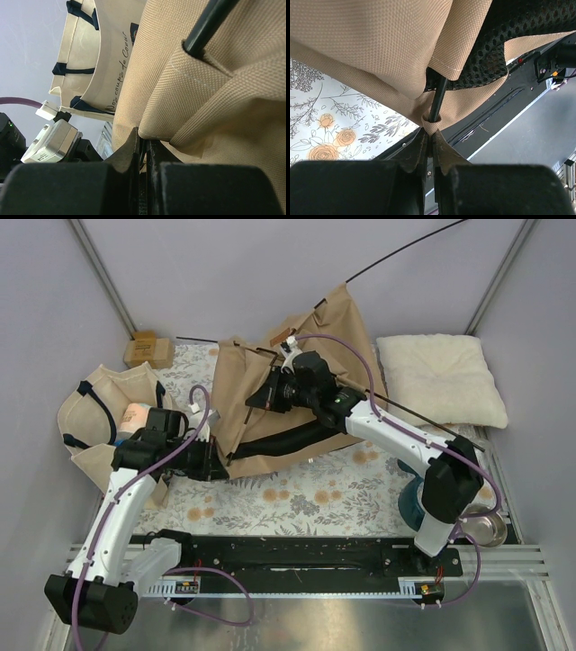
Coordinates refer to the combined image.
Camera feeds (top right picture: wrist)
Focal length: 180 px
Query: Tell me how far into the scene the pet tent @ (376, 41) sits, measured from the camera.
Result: It's 6.7 centimetres away.
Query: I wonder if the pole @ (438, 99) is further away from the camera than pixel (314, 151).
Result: no
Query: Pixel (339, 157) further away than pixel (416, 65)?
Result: yes
